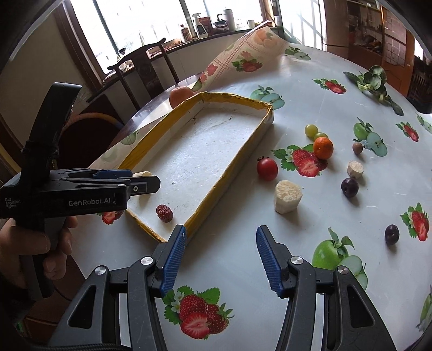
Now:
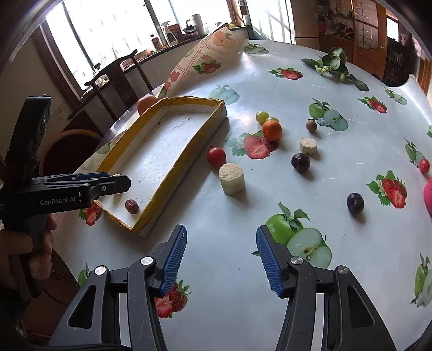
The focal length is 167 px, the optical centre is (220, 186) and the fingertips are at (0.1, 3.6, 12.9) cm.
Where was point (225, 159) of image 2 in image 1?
[277, 174]
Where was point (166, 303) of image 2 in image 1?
[203, 325]
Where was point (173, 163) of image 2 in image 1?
[218, 169]
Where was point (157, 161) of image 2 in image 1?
[194, 162]
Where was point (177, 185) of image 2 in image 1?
[221, 196]
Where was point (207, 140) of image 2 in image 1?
[254, 147]
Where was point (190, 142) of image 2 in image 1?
[241, 149]
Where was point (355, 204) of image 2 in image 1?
[393, 236]
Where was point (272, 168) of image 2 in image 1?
[322, 189]
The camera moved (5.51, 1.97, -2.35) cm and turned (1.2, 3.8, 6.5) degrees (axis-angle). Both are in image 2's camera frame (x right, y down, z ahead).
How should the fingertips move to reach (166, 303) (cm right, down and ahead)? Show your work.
Match in image 1: (203, 325)
Lens distortion: too large to triangulate
Estimated depth ≈ 16.0 cm
Right of the camera ≈ -6.6 cm
Down from the camera ≈ 14.5 cm
From the fingertips = (right, down, depth) - fingertips = (-6.6, 14.5, 16.0) - (0.1, 3.6, 12.9) = (-6.7, 10.9, 3.1) cm
If I closed now, would that point be between the fingertips? no
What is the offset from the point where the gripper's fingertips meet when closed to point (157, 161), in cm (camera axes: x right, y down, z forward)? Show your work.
Match in image 1: (194, 162)
Lens distortion: too large to triangulate
Estimated depth ≈ 30.6 cm
Right of the camera ≈ -12.3 cm
Down from the camera ≈ -4.8 cm
From the fingertips = (right, down, depth) - fingertips = (-12.3, -4.8, 30.6) - (0.1, 3.6, 12.9) = (-12.4, -8.4, 17.7) cm
If I closed now, would that point be between the fingertips? no
